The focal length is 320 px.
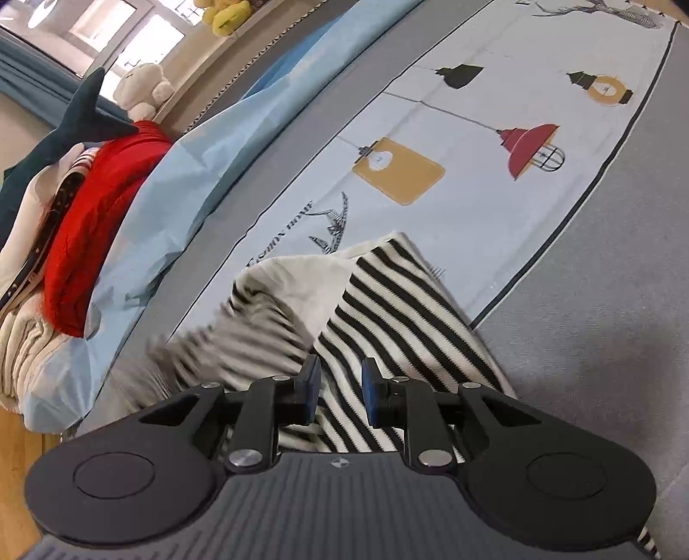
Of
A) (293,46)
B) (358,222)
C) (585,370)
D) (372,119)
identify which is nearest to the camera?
(585,370)

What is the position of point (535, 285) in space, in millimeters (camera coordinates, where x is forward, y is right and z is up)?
(207, 140, 3)

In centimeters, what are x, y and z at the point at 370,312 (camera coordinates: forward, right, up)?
(26.9, 2.2, -1.9)

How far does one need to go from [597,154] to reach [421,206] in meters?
0.179

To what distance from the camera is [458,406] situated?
0.084m

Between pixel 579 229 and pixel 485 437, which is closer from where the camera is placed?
pixel 485 437

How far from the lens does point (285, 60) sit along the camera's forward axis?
66.4 cm

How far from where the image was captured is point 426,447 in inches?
2.40

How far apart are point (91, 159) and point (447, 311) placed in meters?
0.908

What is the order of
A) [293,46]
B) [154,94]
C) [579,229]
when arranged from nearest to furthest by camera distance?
[579,229] < [293,46] < [154,94]

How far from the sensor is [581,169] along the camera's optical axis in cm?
20.5

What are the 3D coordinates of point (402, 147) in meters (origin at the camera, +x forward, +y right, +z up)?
(0.336, 0.065, 0.160)

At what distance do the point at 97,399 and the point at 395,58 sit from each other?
1.070 metres

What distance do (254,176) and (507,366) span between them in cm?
48.4

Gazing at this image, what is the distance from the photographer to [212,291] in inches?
18.14

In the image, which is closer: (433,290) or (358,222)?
(433,290)

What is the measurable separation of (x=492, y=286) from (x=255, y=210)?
1.200ft

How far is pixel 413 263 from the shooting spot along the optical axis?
26.9 cm

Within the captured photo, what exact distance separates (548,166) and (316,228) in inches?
10.11

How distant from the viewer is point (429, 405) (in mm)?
81

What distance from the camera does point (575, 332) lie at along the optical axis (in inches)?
7.03

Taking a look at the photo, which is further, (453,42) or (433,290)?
(453,42)

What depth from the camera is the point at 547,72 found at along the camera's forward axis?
249mm
